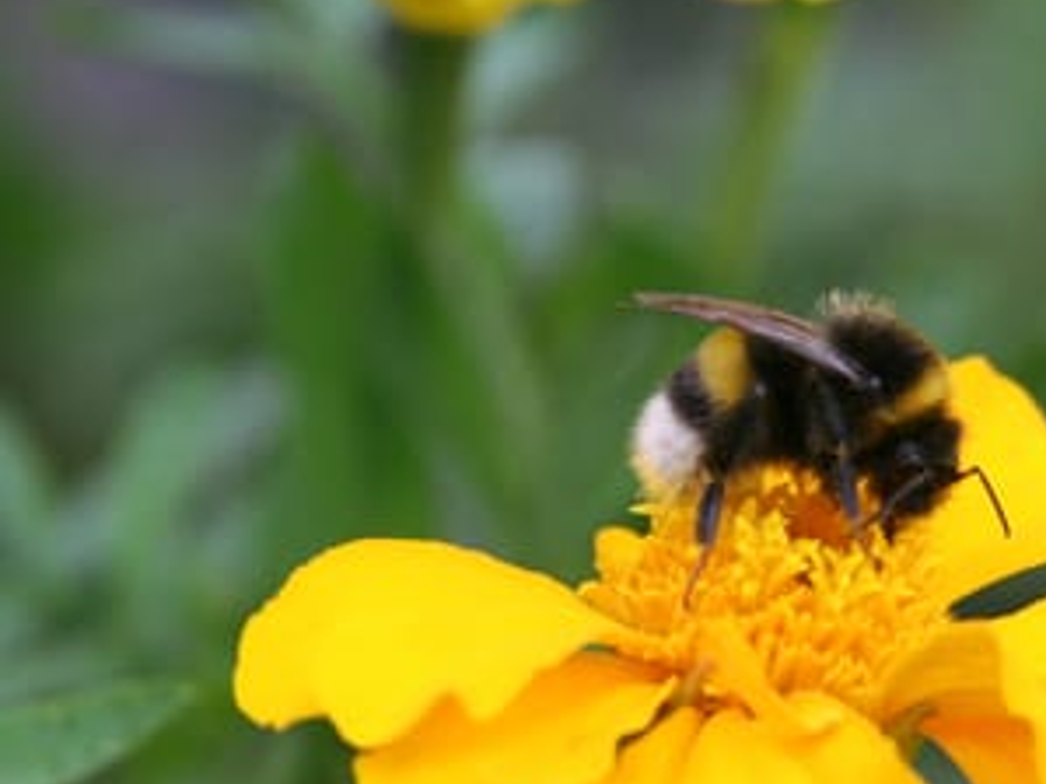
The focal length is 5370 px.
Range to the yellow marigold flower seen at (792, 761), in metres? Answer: About 0.261m.
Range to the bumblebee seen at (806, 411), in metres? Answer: About 0.285m.
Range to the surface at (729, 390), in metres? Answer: About 0.285m.
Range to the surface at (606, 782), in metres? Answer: About 0.261m.
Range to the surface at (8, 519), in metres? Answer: About 0.357m.
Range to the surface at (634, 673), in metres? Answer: About 0.270m.
